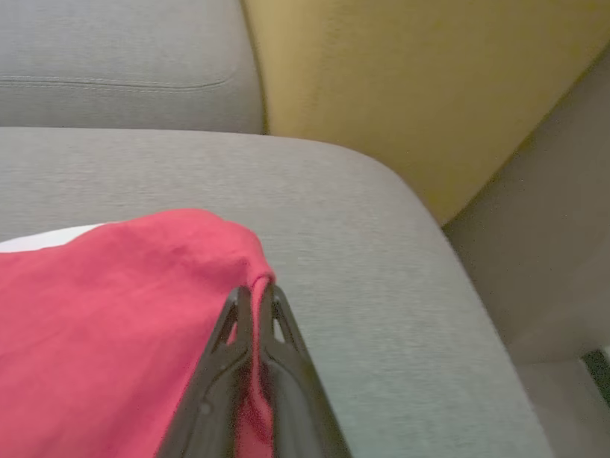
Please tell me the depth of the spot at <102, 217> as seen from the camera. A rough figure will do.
approximately 21cm

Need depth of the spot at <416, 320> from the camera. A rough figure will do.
approximately 23cm

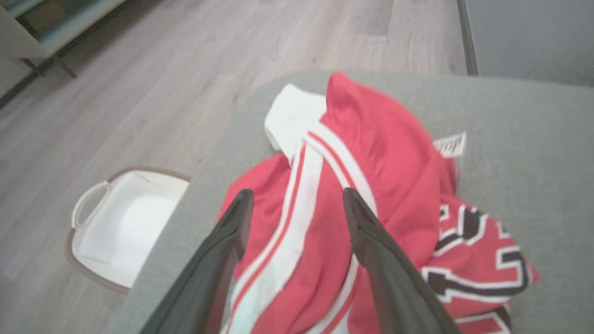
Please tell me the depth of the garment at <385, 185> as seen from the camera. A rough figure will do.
approximately 13cm

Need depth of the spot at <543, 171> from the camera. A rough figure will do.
approximately 16cm

